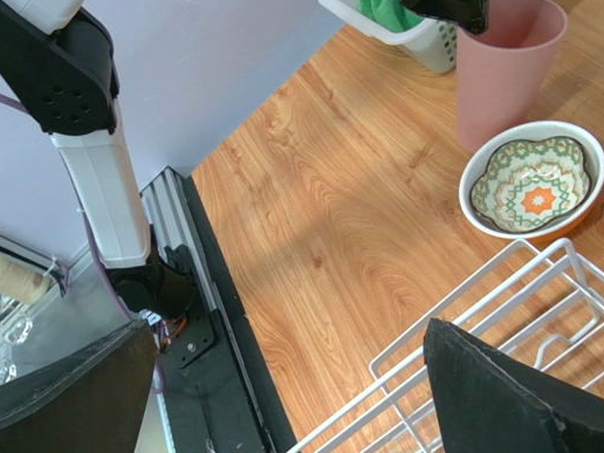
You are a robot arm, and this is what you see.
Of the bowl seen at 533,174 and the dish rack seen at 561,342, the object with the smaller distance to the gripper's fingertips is the dish rack.
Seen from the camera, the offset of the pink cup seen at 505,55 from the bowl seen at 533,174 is 2.0in left, 3.4in up and 2.3in back.
